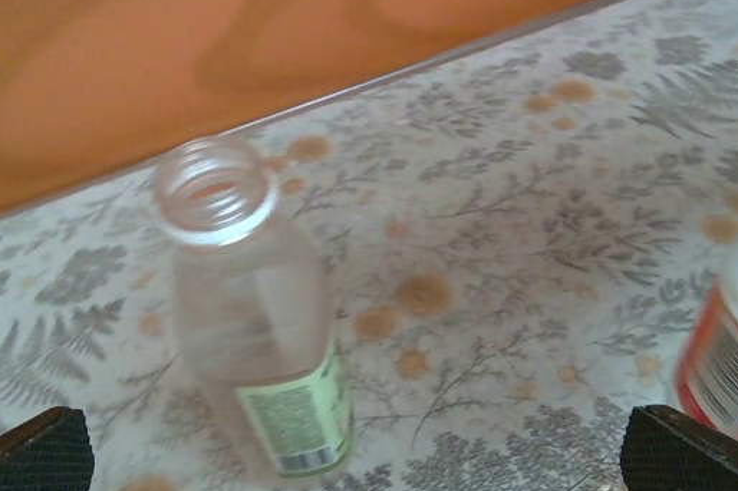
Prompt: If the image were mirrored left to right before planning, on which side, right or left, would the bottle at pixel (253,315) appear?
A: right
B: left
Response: A

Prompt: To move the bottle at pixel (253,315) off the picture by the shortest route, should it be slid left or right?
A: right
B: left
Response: B

